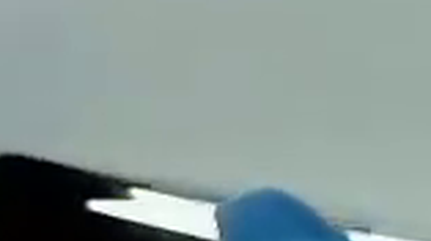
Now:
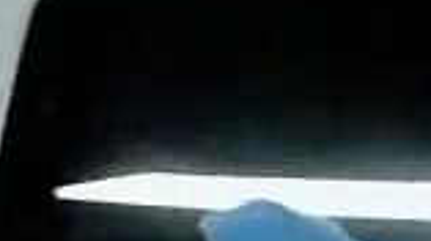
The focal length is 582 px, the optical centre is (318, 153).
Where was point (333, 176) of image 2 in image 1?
out of view
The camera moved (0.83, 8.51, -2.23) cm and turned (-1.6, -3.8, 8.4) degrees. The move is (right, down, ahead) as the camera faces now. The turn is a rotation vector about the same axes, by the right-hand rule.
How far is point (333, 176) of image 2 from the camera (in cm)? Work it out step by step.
In image 1: out of view, so can't triangulate
Depth ≈ 14.7 cm
